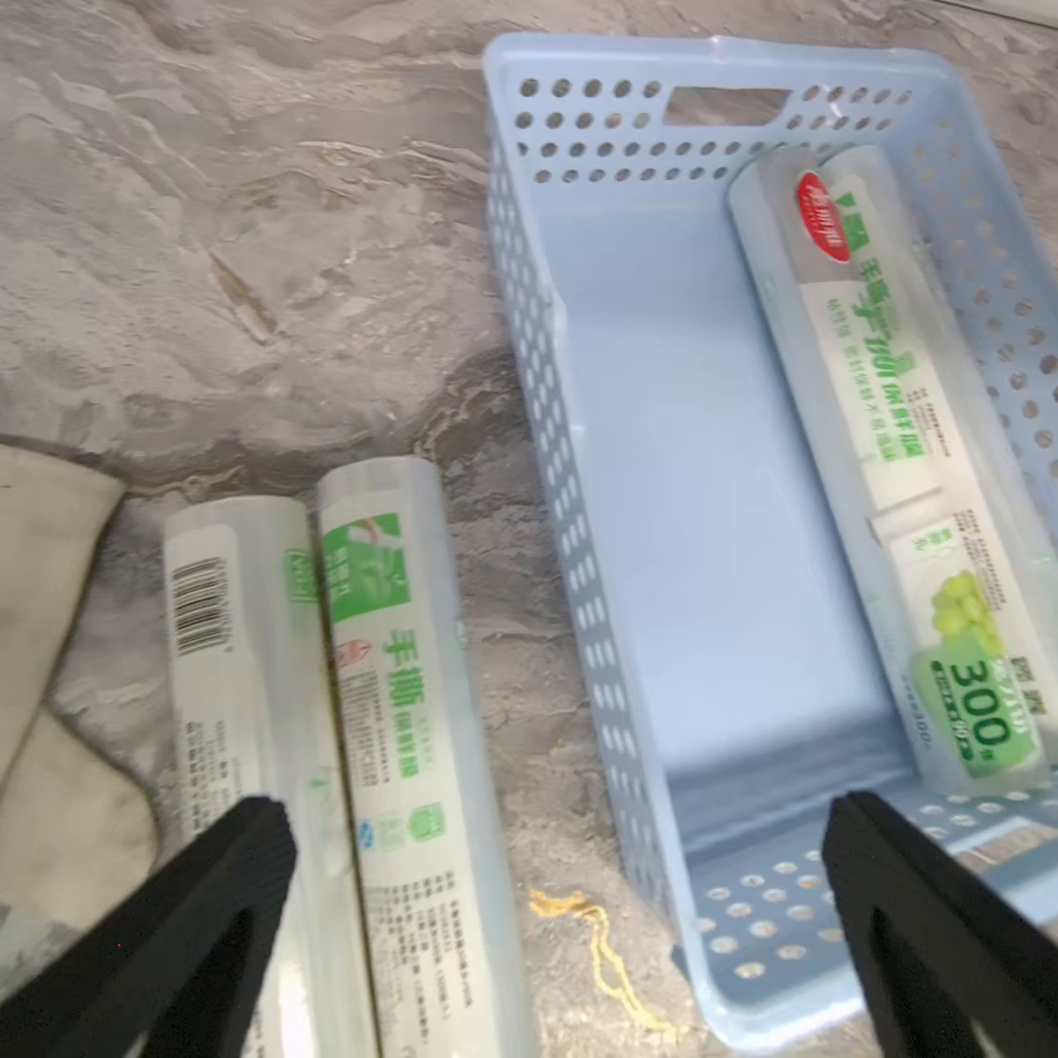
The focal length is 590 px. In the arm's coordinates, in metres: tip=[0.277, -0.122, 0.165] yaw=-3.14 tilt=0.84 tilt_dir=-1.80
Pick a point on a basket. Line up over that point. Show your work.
Basket: pixel (746, 721)
Where the gripper would land: (482, 777)
Offset right in the picture: about 0.123 m
Offset up in the picture: about 0.017 m
Picture right, in the arm's axes = (cos(yaw), sin(yaw)) = (cos(-3.14), sin(-3.14)) = (-1.000, -0.002)
Picture up, in the arm's axes = (-sin(yaw), cos(yaw)) = (0.002, -1.000)
Move = offset right * picture right + offset up * picture up = 0.123 * (-1.000, -0.002) + 0.017 * (0.002, -1.000) = (-0.123, -0.017) m
Goal = tip + move = (0.277, -0.122) + (-0.123, -0.017) = (0.154, -0.139) m
Distance to move = sqrt((-0.123)^2 + (-0.017)^2) = 0.124 m
Lined up to begin with (within 0.02 m)? 0.124 >= 0.02, so no
